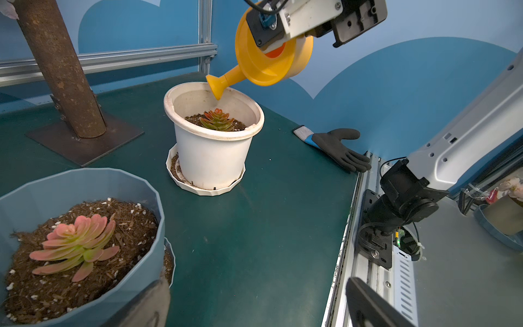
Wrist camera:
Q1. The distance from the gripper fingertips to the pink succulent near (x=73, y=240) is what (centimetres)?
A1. roughly 18.3 centimetres

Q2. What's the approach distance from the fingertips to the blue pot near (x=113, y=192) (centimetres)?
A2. roughly 12.3 centimetres

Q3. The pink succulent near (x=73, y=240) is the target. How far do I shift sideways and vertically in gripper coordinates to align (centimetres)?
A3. left by 16.8 centimetres, then down by 3.4 centimetres

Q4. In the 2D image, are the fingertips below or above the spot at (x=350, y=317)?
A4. above

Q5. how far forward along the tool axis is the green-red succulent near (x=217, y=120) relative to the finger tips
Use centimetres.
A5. roughly 26.2 centimetres

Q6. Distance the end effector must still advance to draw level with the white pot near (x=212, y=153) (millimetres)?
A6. roughly 214 millimetres

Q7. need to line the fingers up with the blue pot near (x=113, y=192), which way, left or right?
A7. left

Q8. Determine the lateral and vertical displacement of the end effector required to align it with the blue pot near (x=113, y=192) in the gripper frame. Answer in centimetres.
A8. left by 17.0 centimetres, then down by 2.3 centimetres

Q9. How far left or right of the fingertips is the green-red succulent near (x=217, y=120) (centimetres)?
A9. left by 7.1 centimetres

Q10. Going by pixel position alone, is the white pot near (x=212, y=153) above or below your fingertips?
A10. above

